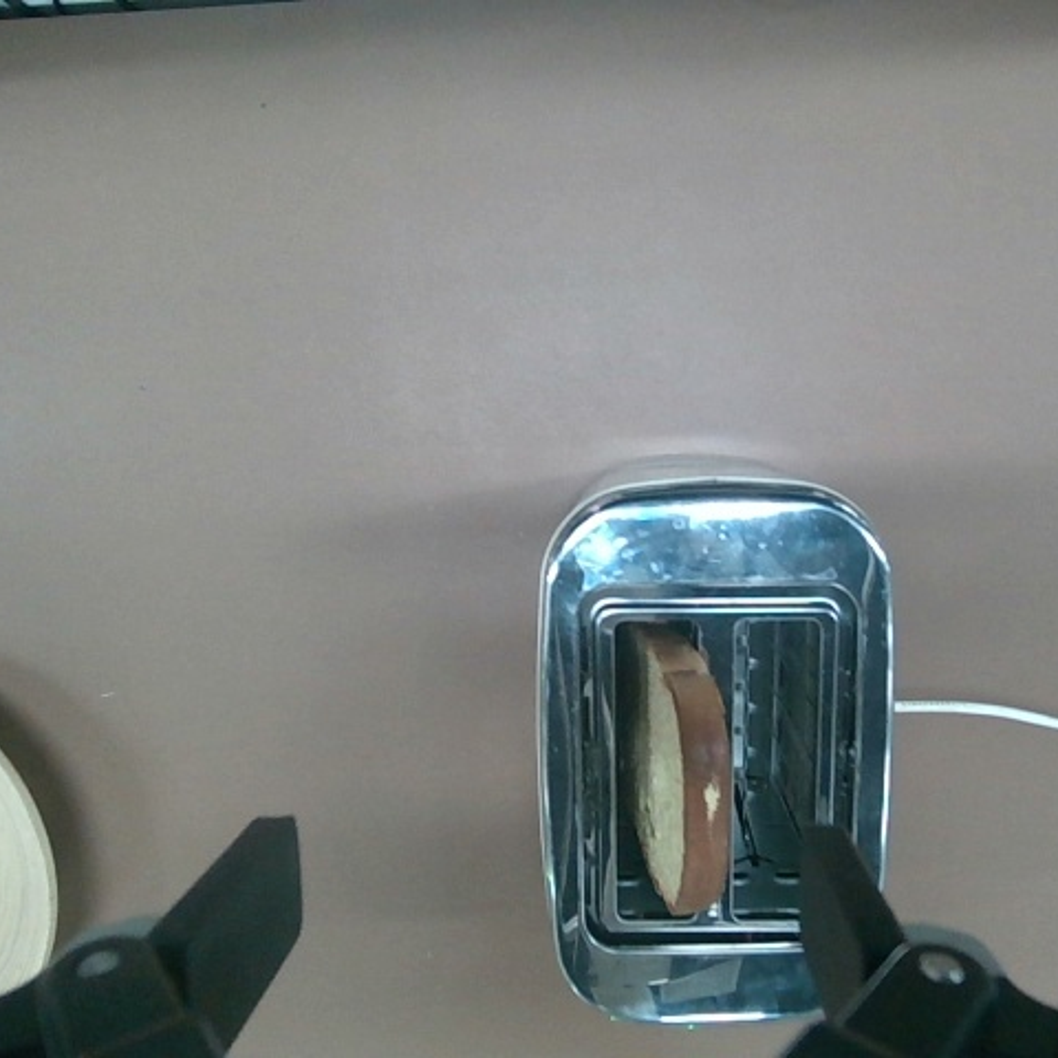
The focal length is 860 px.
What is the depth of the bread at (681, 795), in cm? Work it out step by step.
Real size ≈ 11.4 cm
Endpoints: (678, 632), (684, 912)
Apparent size = sqrt((684 - 678)^2 + (912 - 632)^2) = 280 px
Depth = focal length * real size / apparent size = 860 * 11.4 / 280 = 35.0 cm
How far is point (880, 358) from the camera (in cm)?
53.0
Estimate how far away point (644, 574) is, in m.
0.359
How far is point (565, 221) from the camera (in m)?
0.522
